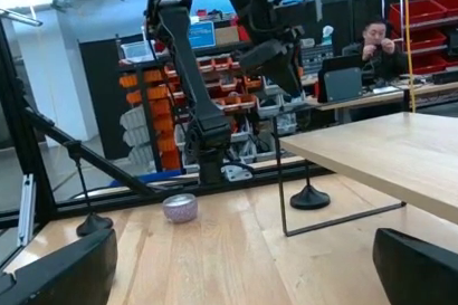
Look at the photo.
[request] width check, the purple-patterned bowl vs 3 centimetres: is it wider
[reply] yes
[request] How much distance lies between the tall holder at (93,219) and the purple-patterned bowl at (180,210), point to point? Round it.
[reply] 18 centimetres
